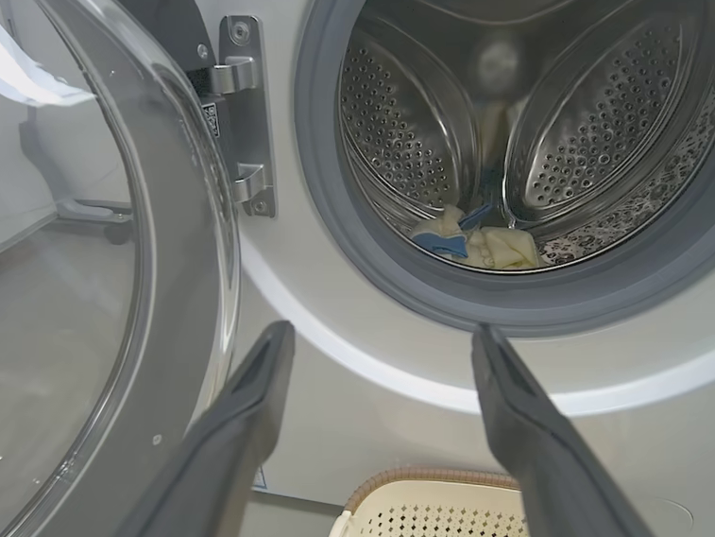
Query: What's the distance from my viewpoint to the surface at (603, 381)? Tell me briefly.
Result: In this image, the depth of the surface at (603, 381) is roughly 39.2 cm.
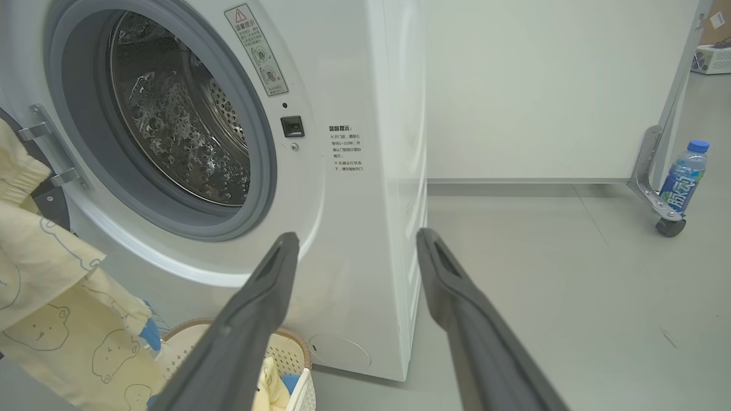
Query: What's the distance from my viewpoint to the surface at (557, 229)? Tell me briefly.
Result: In this image, the depth of the surface at (557, 229) is roughly 79.5 cm.
